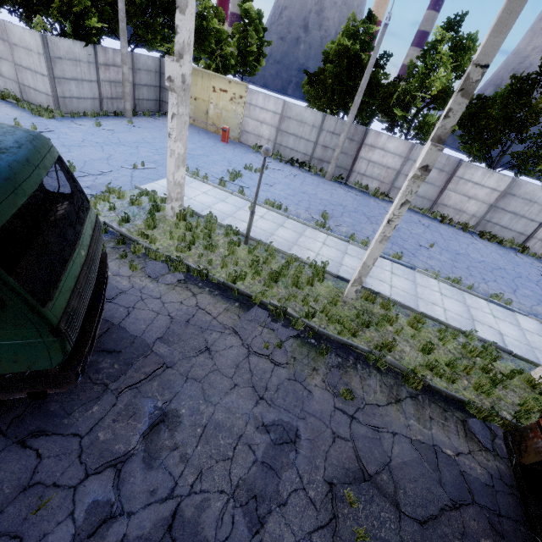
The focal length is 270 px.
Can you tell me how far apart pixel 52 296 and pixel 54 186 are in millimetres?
9063

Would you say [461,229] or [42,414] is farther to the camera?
[461,229]

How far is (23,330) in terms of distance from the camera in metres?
3.14

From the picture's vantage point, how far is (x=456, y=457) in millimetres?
5598

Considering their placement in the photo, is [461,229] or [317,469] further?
[461,229]

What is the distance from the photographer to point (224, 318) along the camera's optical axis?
7.00 metres

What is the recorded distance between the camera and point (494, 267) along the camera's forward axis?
1427 cm

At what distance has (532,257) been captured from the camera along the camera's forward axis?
17141 mm

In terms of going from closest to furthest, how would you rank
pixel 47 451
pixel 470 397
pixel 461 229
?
pixel 47 451 → pixel 470 397 → pixel 461 229

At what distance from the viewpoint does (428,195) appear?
60.2 ft

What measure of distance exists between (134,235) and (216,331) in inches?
181

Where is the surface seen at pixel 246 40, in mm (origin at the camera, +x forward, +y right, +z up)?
(32281, -2875, 27490)

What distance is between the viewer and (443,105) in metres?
19.2

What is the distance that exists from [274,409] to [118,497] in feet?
9.14

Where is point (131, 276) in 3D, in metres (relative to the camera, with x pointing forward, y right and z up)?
(7.34, -3.77, -0.15)

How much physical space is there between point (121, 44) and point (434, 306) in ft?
74.0

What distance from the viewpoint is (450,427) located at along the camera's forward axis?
20.1 ft

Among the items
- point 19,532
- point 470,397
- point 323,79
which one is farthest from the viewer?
point 323,79

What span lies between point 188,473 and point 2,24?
23.8 metres

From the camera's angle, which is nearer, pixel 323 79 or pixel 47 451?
pixel 47 451

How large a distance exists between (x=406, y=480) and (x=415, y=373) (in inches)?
90.8

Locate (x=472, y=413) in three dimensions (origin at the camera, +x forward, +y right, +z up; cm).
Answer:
(657, 489, -346)

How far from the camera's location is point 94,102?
695 inches
